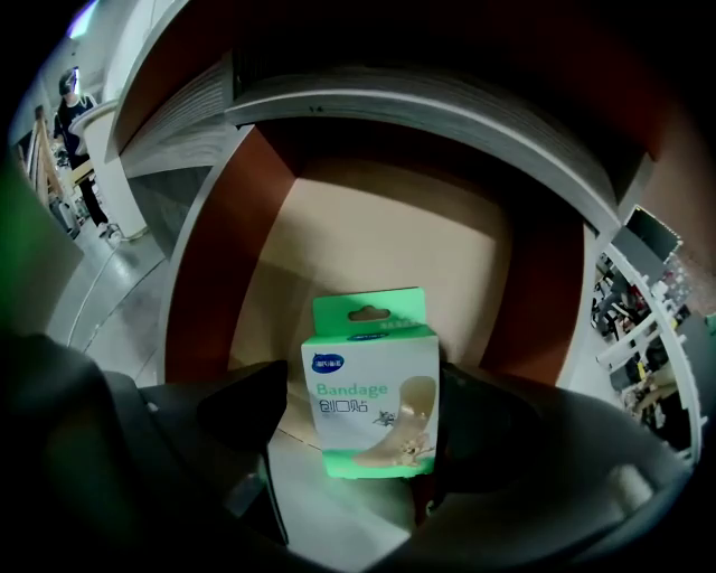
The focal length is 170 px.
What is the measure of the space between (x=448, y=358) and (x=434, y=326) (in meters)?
0.024

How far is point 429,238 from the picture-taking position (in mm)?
104

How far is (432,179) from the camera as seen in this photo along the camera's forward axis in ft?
0.365

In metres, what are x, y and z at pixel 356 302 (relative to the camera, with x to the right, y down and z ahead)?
(-0.002, 0.012, 0.101)

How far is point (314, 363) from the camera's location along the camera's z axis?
9.2 centimetres

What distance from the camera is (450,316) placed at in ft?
0.324

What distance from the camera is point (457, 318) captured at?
3.86 inches

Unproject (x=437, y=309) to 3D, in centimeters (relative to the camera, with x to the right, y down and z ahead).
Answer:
(5.0, 1.7, 10.0)

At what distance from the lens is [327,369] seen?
81mm

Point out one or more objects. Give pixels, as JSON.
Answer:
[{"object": "green-and-white bandage box", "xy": [370, 381]}, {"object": "open desk drawer", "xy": [223, 259]}]

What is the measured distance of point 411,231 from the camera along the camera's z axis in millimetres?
106

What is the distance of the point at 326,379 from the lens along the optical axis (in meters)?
0.075

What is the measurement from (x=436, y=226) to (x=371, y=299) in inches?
2.58
